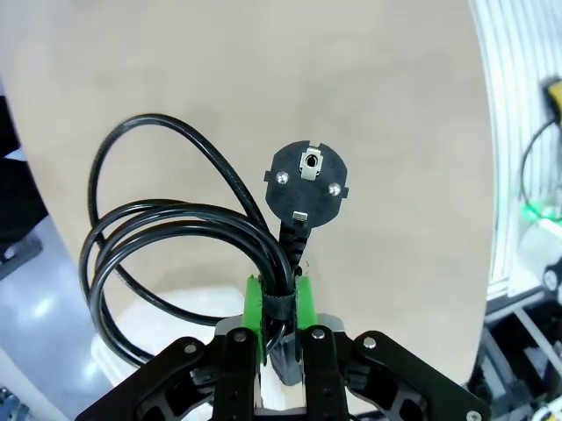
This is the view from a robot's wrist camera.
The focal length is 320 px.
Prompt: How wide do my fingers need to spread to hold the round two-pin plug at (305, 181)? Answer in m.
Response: 0.032 metres

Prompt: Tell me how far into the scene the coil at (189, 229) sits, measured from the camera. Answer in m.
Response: 0.137 metres

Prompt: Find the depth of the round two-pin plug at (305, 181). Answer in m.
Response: 0.130 metres

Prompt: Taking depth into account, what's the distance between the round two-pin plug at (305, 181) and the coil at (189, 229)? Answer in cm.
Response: 5.5 centimetres

